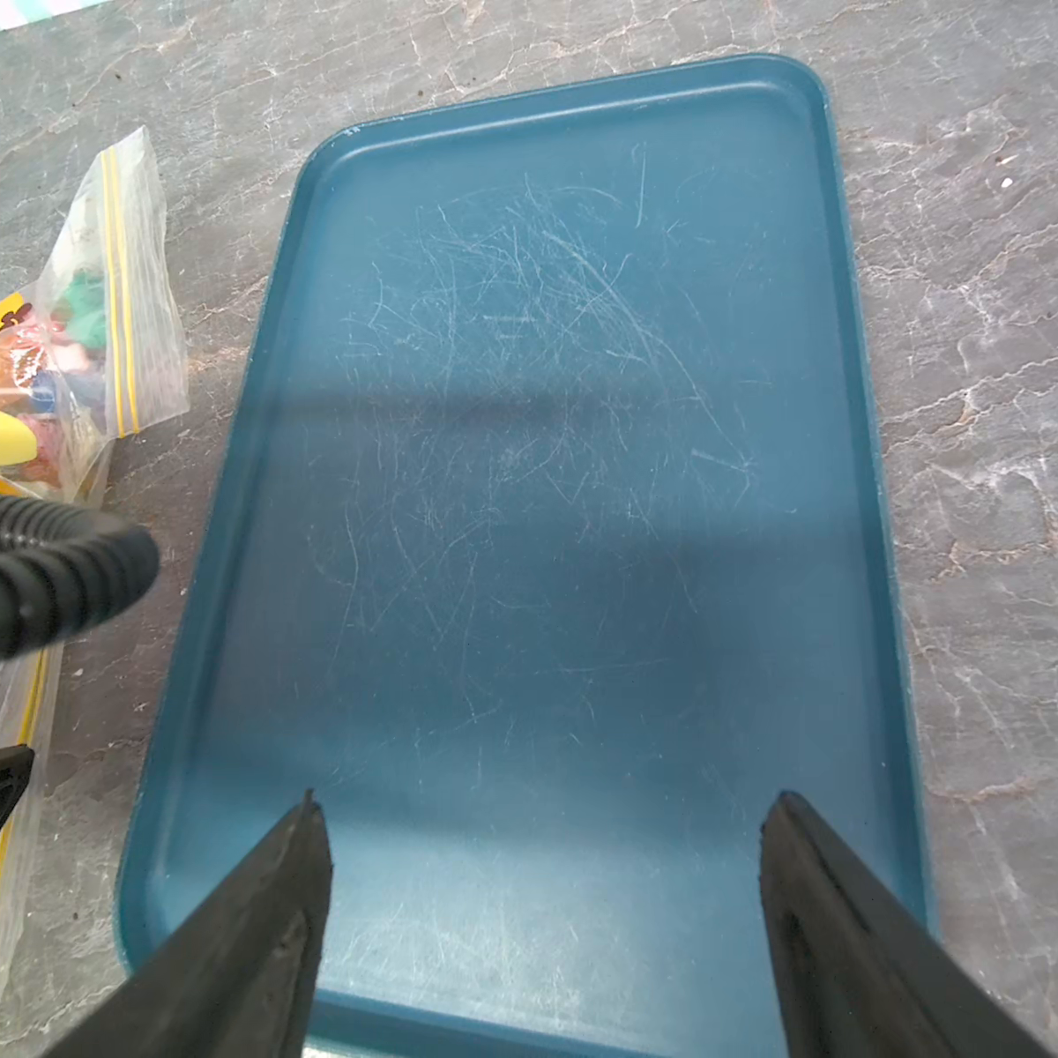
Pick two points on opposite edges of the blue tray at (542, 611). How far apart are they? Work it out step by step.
True size ≈ 28.2 cm
Opposite edges: (185, 616), (888, 540)
Apparent size = √((888 − 185)² + (616 − 540)²) = 707 px
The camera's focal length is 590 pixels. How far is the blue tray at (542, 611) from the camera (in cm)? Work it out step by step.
Depth = focal length × true size / apparent size = 590 × 28.2 / 707 = 23.5 cm
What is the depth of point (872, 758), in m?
0.187
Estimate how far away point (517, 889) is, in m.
0.197
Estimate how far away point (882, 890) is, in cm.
7.3
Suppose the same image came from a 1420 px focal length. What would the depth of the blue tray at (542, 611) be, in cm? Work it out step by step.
Depth = focal length × true size / apparent size = 1420 × 28.2 / 707 = 56.6 cm
